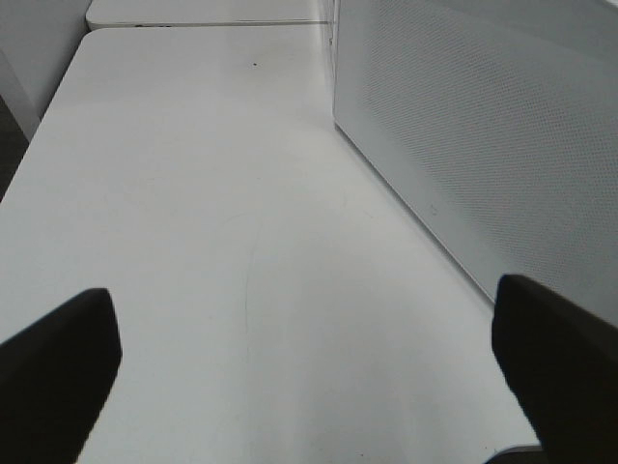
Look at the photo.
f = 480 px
how far behind point <443, 368>, depth-wise, is point <153, 160>, in inches? Roughly is fine. 6
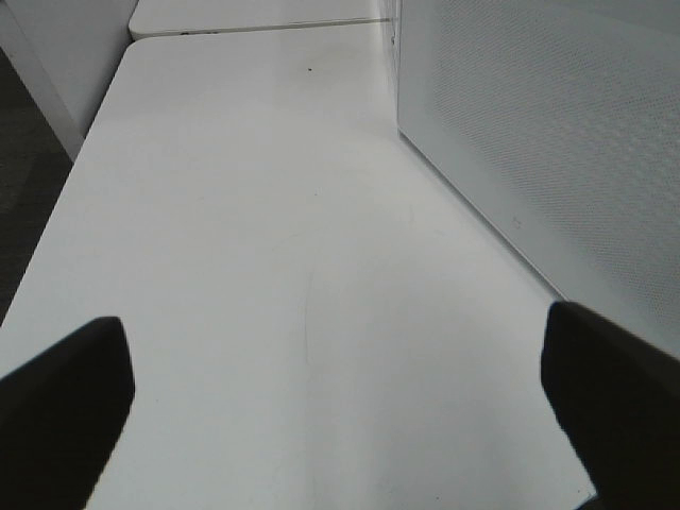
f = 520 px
how far behind point <521, 48>, depth-wise, is point <189, 141>, in inches? Roughly is fine. 9
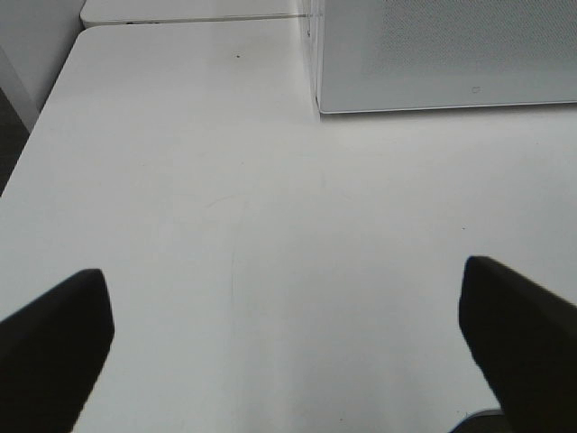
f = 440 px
how far behind point <507, 310>, depth-wise, is point <272, 285>, in inches? Roughly is fine. 12
